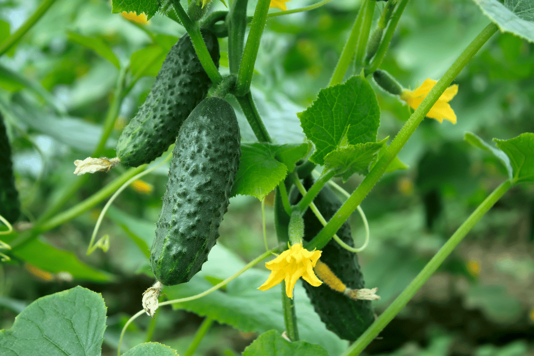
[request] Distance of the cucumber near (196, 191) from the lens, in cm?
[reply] 35.0 centimetres
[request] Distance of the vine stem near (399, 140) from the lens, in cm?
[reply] 38.1 centimetres
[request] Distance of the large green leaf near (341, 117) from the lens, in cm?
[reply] 36.6 centimetres
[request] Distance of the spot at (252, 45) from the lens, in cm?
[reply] 35.6 centimetres
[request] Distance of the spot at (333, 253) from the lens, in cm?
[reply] 42.5 centimetres
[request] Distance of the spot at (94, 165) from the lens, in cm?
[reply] 37.5 centimetres
